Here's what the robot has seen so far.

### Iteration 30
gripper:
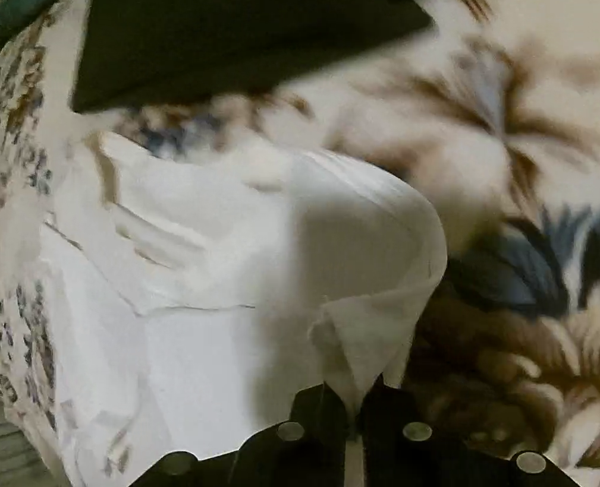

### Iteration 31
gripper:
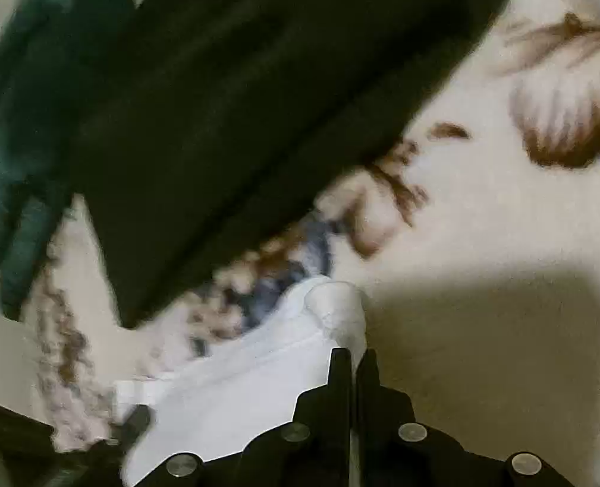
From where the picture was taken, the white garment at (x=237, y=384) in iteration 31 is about 193 millimetres away.
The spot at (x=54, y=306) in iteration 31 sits 549 millimetres from the camera.
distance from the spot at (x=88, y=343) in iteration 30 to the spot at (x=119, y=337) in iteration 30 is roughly 42 millimetres
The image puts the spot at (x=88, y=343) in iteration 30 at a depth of 235 millimetres.
